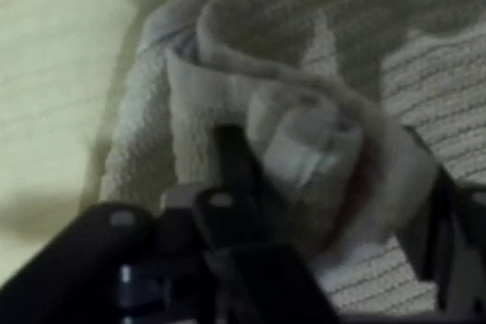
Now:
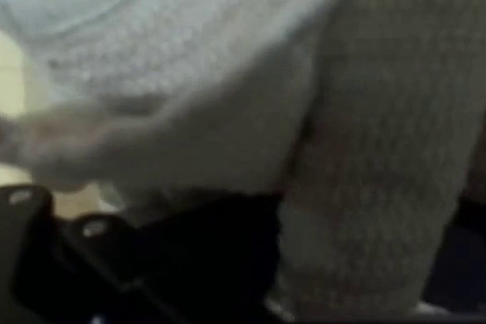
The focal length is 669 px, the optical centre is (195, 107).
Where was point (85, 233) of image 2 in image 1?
on the gripper
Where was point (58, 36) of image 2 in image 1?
hidden
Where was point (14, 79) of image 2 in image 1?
out of view
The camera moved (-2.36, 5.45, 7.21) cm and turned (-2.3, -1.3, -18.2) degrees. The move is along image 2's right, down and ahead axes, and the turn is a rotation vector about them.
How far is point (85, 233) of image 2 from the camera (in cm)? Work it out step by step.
Same point in image 1: it moves with the camera, so can't triangulate
Estimated depth ≈ 11.2 cm
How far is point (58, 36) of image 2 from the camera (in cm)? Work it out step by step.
Same point in image 1: hidden, so can't triangulate
Estimated depth ≈ 14.2 cm
